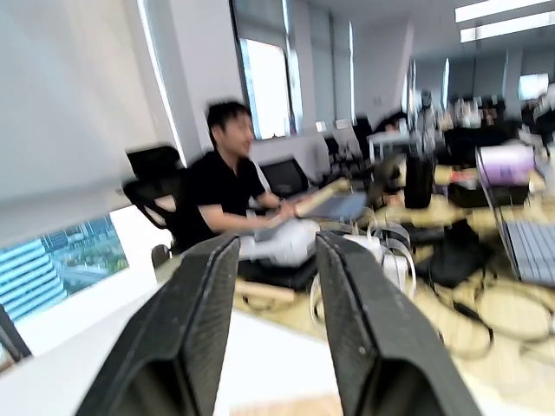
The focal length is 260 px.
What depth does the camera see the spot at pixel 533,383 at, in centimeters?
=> 33.4 centimeters.
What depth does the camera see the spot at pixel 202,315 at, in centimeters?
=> 6.1 centimeters.
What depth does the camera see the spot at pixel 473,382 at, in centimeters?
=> 34.8 centimeters.
